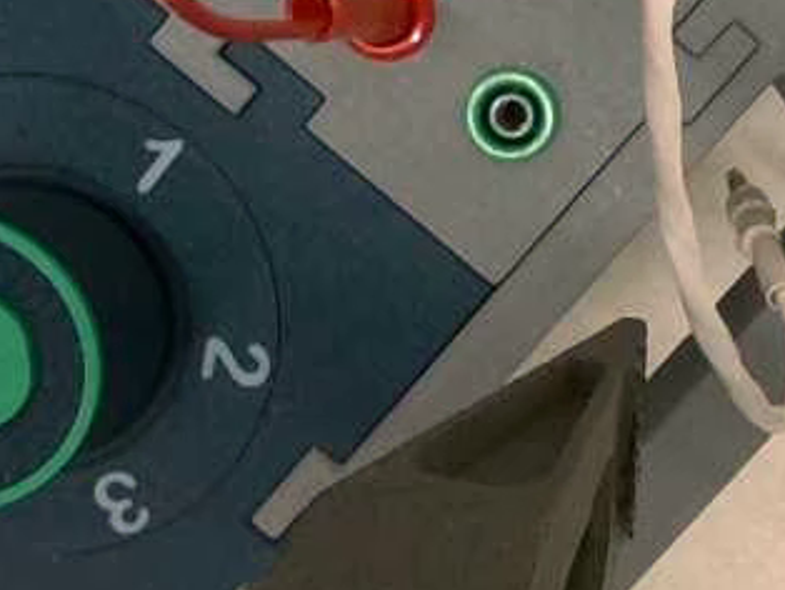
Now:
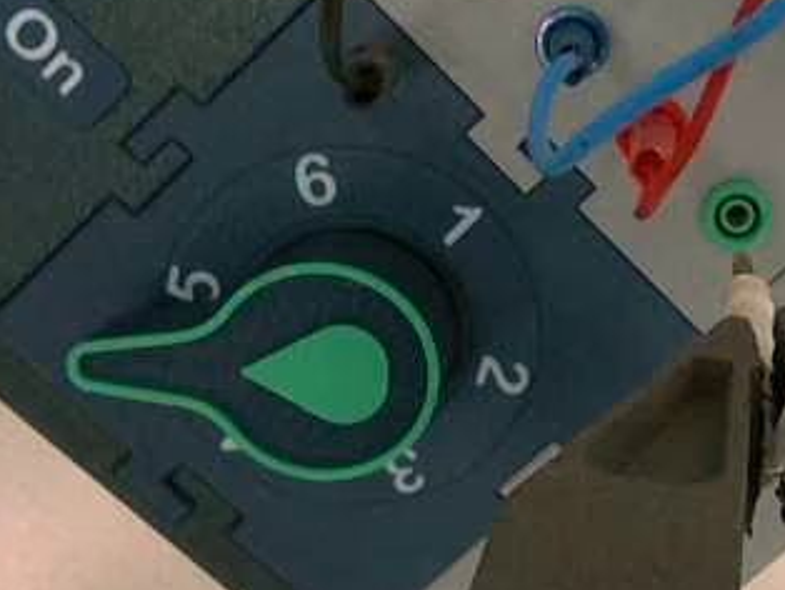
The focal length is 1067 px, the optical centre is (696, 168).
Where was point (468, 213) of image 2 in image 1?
[165, 148]
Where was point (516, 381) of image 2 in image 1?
[254, 368]
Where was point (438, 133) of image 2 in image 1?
[114, 47]
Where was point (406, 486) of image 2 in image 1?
[126, 524]
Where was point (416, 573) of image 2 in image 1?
out of view
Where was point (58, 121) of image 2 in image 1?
out of view
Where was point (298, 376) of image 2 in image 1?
out of view
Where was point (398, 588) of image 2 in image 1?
out of view
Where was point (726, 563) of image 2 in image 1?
on the gripper
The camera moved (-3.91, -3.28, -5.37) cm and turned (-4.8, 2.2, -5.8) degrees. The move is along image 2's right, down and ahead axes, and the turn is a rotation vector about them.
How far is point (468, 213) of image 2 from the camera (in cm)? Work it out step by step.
In image 1: (165, 148)
Lens distortion: small
Corrected for the turn = (165, 148) rotated by (4.8, -2.2, 5.8) degrees = (118, 0)
Disparity in x = 118 - 468 = -350 px
Pixels from centre = 118 - 696 = -578 px
Depth = (focal length * move right - pixels from centre * move ahead) / disparity = (1067 * (-3.91) - (-578) * (-5.37)) / (-350) = (-4171.97 - 3103.86) / (-350) = -7275.83 / (-350) = 20.8 cm
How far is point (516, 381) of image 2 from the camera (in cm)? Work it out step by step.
In image 1: (254, 368)
Lens distortion: small
Corrected for the turn = (254, 368) rotated by (4.8, -2.2, 5.8) degrees = (196, 232)
Disparity in x = 196 - 516 = -320 px
Pixels from centre = 196 - 696 = -500 px
Depth = (focal length * move right - pixels from centre * move ahead) / disparity = (1067 * (-3.91) - (-500) * (-5.37)) / (-320) = (-4171.97 - 2685) / (-320) = -6856.97 / (-320) = 21.4 cm
